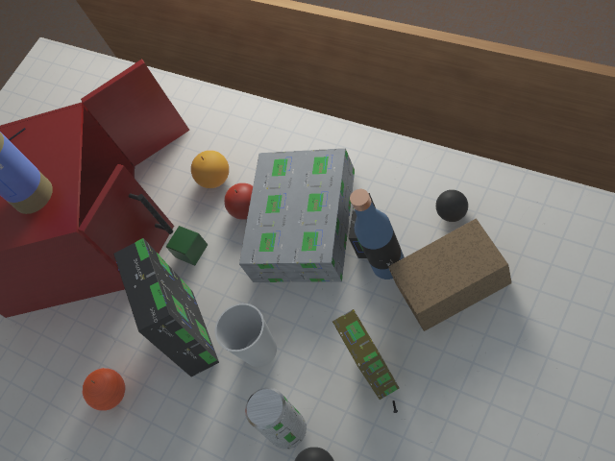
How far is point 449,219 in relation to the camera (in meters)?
1.479

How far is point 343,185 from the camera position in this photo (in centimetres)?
153.7

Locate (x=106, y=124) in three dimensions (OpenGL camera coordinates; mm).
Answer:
(-391, 206, -1657)

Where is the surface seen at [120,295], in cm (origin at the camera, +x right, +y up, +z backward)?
(-35.8, -12.4, -163.1)

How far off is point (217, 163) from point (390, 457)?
64.9 centimetres

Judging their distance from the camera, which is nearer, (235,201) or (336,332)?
(336,332)

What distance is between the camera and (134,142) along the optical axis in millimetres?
1727

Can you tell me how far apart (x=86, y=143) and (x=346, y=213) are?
1.793 feet

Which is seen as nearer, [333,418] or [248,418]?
[248,418]

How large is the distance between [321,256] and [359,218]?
0.146m

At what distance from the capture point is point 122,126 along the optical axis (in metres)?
1.682

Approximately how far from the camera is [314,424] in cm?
139.8

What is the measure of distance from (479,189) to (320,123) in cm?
36.0

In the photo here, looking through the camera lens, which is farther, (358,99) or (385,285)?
(358,99)

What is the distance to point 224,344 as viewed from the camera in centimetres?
141.3

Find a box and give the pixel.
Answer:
(165, 308)

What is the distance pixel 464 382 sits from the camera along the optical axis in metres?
1.362

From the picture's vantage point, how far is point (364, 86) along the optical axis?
1837mm
